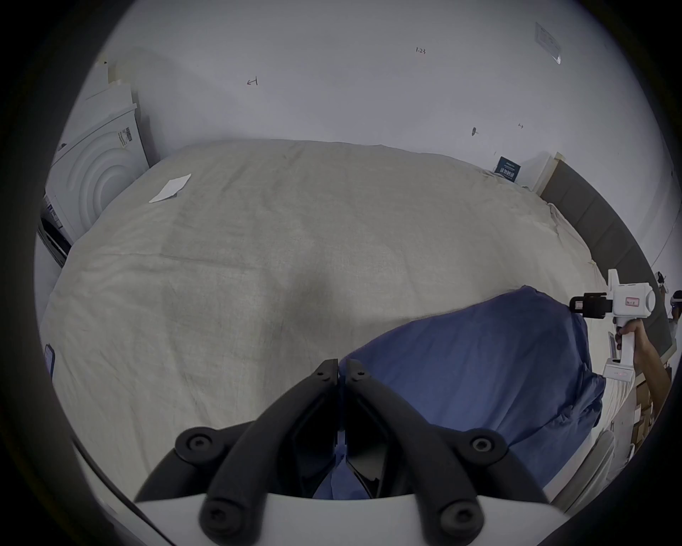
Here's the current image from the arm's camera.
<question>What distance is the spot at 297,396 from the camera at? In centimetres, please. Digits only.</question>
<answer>7.1</answer>
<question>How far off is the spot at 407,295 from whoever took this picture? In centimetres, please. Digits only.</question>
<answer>26.4</answer>
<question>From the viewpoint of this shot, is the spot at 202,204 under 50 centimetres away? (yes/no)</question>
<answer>Yes.</answer>
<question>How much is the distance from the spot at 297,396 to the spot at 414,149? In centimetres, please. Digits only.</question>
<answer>97.2</answer>
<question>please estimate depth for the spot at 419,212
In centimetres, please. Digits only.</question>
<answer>39.8</answer>
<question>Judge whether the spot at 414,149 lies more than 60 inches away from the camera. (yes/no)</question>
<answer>No.</answer>
